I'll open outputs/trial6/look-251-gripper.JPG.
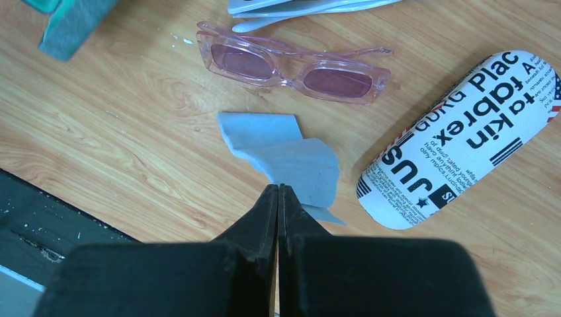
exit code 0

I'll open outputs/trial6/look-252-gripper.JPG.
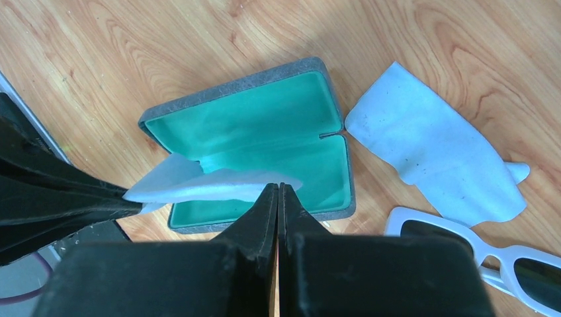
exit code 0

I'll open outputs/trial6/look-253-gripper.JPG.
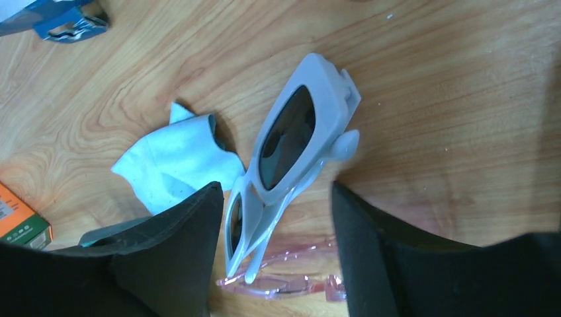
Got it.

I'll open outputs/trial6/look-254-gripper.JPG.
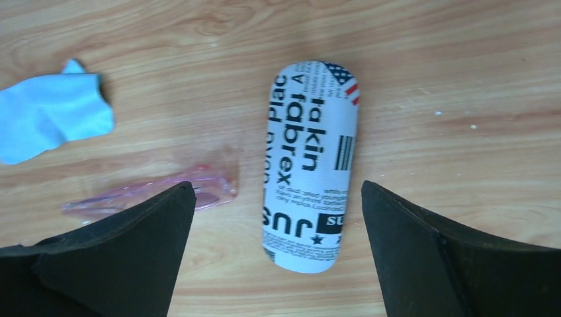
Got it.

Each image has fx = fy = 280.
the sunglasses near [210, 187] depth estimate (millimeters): 248
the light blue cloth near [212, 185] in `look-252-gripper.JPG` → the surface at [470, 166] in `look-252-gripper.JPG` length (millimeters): 176
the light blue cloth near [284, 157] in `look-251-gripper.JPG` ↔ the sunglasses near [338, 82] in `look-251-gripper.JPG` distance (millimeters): 73
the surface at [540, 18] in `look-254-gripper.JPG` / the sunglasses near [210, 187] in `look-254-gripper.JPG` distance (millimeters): 265
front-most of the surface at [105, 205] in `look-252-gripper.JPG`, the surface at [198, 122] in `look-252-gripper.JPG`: surface at [105, 205] in `look-252-gripper.JPG`
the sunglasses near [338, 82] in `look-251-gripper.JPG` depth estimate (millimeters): 211
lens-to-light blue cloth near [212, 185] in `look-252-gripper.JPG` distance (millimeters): 168
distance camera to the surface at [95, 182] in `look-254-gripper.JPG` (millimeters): 264
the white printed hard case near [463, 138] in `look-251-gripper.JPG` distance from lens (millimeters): 198
